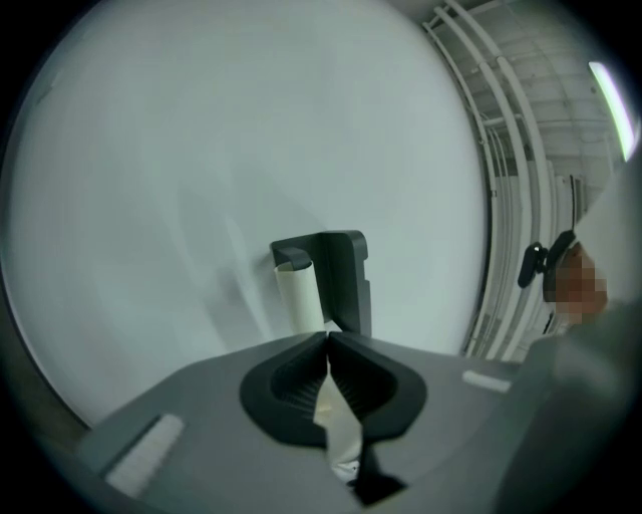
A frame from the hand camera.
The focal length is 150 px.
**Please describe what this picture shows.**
A fisheye view shows a dark gripper in front of a black holder with a pale cylindrical roll, set against a large white surface, with white pipes or rails and a partly visible person at the right.

**closest to cam between the point at (418, 260) and the point at (346, 238)?**
The point at (346, 238) is in front.

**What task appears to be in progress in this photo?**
The gripper appears to be pulling or handling a pale strip from a roll on a black holder.

**Hey, which is nearer the camera, the point at (446, 266) or the point at (293, 180)?**
The closer one is the point at (293, 180).

**The point at (300, 296) vs the holder at (343, 273), which is nearer the lens?**
The closer one is the point at (300, 296).

